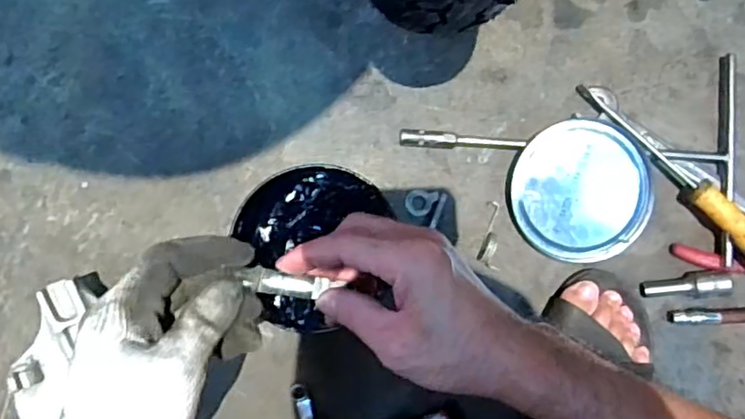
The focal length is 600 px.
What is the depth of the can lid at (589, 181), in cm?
54.5
